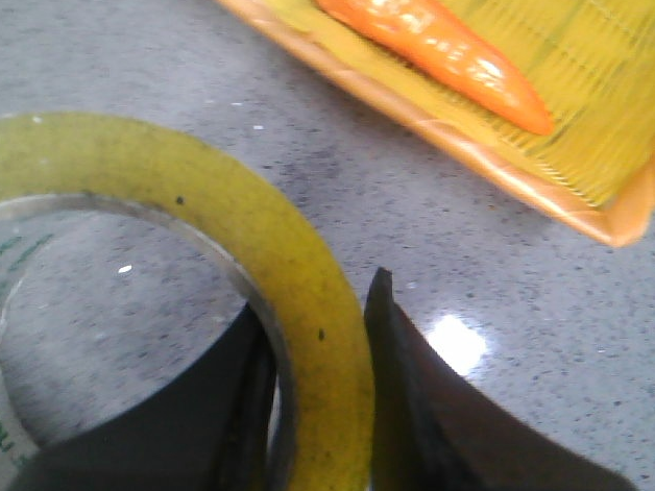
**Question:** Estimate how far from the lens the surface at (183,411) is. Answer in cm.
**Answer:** Estimated at 7.1 cm.

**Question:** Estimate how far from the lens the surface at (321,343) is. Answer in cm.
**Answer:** Estimated at 9.8 cm.

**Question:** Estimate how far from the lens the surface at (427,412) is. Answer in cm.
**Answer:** Estimated at 7.5 cm.

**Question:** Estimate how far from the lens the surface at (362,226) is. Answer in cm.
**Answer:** Estimated at 26.8 cm.

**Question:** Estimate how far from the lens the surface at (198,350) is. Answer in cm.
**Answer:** Estimated at 26.4 cm.

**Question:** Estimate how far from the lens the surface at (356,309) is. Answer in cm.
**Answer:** Estimated at 10.2 cm.

